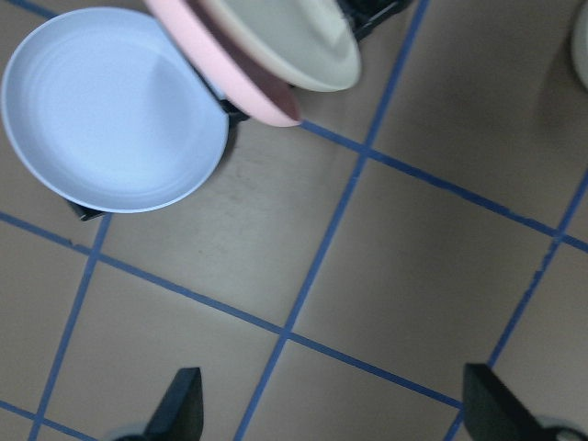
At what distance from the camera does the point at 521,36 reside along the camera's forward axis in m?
0.419

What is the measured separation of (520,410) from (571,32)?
44.0cm

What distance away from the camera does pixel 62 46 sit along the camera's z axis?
1.376 feet

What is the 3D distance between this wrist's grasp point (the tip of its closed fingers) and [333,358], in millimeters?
346

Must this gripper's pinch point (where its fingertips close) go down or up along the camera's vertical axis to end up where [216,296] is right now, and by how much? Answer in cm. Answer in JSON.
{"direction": "down", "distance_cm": 2.5}

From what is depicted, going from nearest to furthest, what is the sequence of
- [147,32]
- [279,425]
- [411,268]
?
[147,32] → [411,268] → [279,425]

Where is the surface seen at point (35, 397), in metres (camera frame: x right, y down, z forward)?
(-0.306, 0.205, 0.497)

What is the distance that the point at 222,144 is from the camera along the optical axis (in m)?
0.418

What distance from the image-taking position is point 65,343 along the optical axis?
0.484m

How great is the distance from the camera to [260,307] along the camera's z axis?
477 mm

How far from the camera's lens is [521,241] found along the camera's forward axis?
46.3cm

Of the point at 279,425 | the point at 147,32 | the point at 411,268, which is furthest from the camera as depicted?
the point at 279,425

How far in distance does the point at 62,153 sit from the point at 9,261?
0.446 ft

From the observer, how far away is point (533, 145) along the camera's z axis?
0.442 meters

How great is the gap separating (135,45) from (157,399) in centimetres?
39.0

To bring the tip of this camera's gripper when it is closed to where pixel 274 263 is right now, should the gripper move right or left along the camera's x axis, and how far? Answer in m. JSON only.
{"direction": "left", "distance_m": 0.037}

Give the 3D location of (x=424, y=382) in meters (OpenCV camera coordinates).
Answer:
(0.150, 0.187, 0.497)

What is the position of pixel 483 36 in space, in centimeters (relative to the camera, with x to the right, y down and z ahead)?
(18.4, -18.3, 41.8)

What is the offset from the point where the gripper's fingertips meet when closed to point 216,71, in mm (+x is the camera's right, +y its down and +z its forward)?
(-63, -152, 108)

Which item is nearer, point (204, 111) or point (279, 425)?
point (204, 111)

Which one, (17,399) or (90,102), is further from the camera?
(17,399)

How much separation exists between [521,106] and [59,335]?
558mm

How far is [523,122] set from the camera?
43.7cm

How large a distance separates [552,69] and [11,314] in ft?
2.077

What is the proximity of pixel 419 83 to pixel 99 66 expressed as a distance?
0.320 meters

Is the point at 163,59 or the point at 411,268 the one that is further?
the point at 411,268

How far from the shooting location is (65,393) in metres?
0.497
